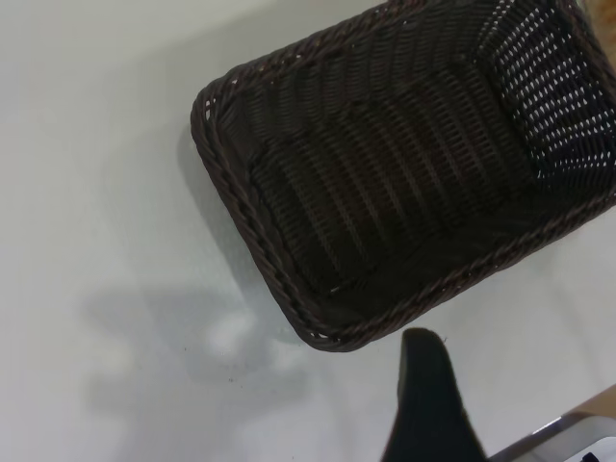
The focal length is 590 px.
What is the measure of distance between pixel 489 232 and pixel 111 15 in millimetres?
344

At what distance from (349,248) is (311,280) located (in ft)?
0.13

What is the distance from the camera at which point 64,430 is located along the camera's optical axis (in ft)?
1.41

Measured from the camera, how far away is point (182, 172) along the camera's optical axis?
0.47 metres

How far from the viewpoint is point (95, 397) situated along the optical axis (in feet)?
1.44

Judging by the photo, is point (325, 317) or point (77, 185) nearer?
point (325, 317)

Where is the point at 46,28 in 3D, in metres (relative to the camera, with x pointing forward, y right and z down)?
(0.465, -0.209, -0.164)

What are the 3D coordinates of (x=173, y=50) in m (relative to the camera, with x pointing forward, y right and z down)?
(0.485, -0.115, -0.153)

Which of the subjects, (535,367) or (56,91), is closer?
(56,91)

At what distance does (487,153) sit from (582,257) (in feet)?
0.45

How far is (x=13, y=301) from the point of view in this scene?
0.43m

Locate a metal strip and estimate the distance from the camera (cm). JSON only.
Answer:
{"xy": [568, 434], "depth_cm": 51.2}

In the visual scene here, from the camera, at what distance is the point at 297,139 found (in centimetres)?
47.8

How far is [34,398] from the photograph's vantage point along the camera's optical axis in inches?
16.90

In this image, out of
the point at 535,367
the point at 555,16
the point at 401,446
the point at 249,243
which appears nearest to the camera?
the point at 401,446

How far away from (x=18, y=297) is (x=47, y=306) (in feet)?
0.07

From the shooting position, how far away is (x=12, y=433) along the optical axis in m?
0.42

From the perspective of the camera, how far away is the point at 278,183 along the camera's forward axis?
47.1 cm
